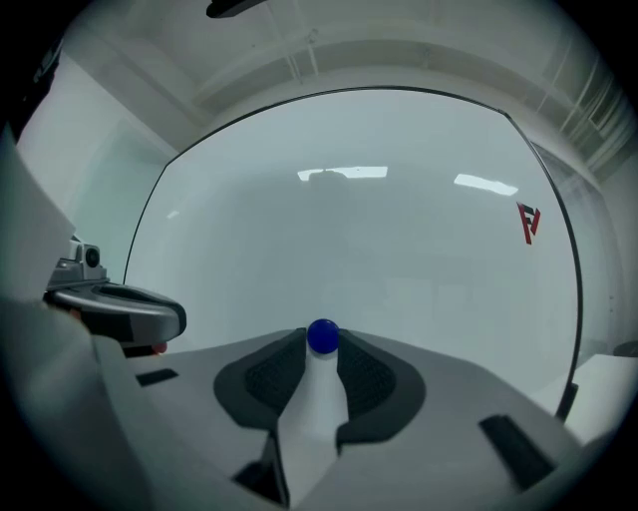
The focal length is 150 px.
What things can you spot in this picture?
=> There's a large whiteboard with a red and black logo, a white and black device with a blue ball-shaped tip, and a grey gripper-like part with a small camera-like piece on the left.
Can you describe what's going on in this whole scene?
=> A wide fisheye camera looks over a pale device with dark pads toward a big, glossy board that fills much of the view. The board has no writing on it, apart from a logo near its right side, and it reflects the room's lights. Above it is a pale ceiling with pipes or beams running across.
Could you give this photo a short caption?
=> Fisheye view facing a whiteboard
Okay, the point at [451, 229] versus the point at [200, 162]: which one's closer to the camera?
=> The point at [451, 229]
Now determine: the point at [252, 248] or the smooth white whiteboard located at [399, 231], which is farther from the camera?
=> The point at [252, 248]
